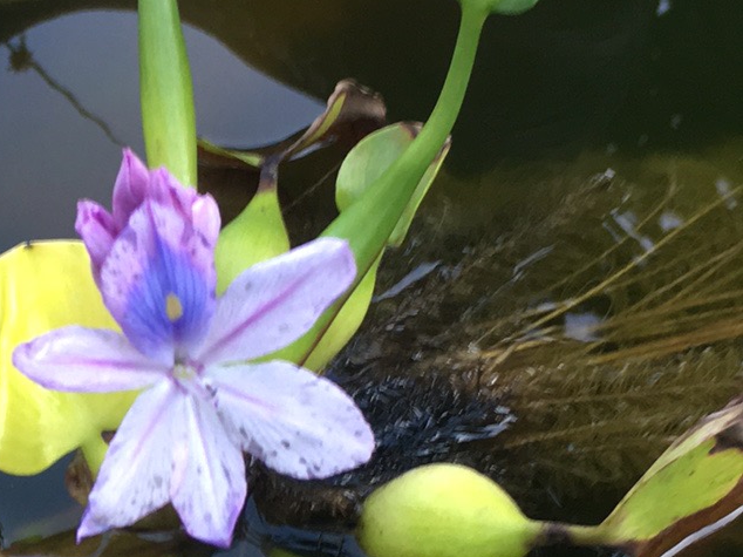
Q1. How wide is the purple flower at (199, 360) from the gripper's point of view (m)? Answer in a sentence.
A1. The real-world width of the purple flower at (199, 360) is close to 0.053 metres.

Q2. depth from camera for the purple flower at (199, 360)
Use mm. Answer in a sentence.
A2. The camera is separated from the purple flower at (199, 360) by 243 millimetres.

